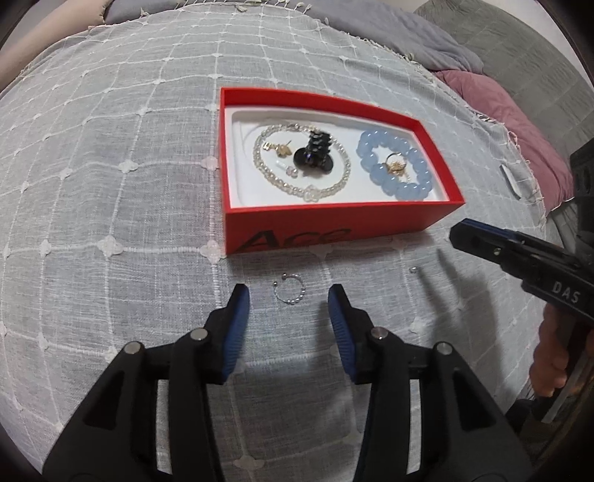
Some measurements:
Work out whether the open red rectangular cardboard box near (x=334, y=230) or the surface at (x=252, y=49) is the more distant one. the surface at (x=252, y=49)
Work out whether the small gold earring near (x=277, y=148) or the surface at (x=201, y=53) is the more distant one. the surface at (x=201, y=53)
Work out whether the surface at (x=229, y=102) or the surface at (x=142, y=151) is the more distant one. the surface at (x=142, y=151)
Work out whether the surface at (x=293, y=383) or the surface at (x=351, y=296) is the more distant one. the surface at (x=351, y=296)
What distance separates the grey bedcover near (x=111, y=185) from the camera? about 133mm
